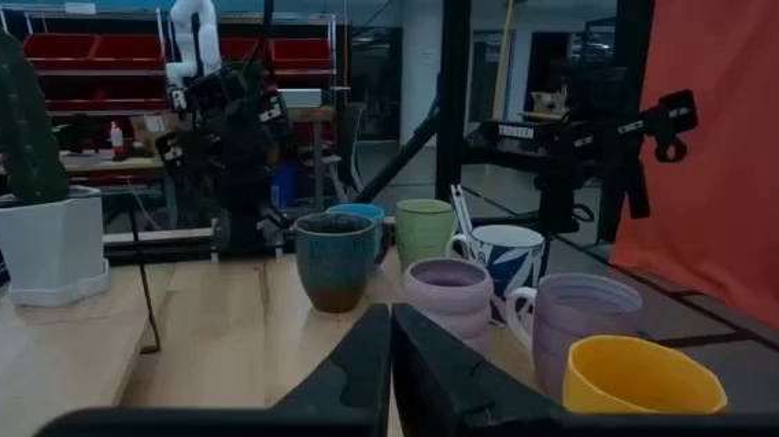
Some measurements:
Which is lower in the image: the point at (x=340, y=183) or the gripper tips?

the gripper tips

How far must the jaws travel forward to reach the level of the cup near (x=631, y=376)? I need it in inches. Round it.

about 7 inches

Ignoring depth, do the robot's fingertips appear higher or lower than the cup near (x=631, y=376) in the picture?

higher

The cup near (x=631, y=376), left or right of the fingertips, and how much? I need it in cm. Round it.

right 20 centimeters

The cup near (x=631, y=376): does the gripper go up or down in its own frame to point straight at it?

down

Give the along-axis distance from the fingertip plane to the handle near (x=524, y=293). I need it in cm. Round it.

about 30 centimeters

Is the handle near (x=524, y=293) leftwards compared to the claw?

no

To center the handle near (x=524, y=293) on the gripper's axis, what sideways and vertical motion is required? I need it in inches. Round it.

right 6 inches / down 5 inches

